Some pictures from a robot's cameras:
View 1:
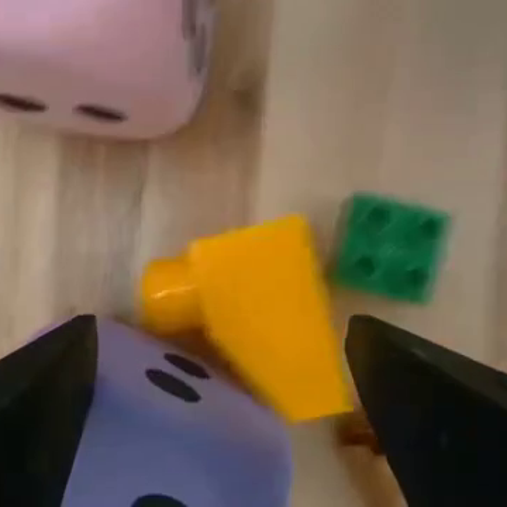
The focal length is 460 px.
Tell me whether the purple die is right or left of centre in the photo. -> left
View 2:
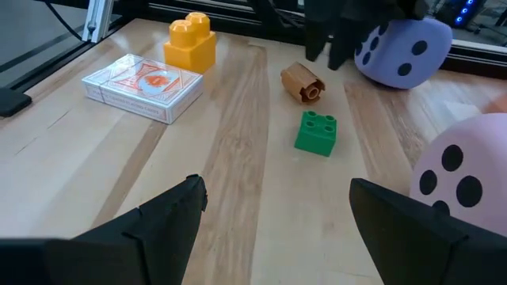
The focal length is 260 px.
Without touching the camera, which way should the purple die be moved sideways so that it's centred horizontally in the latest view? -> left
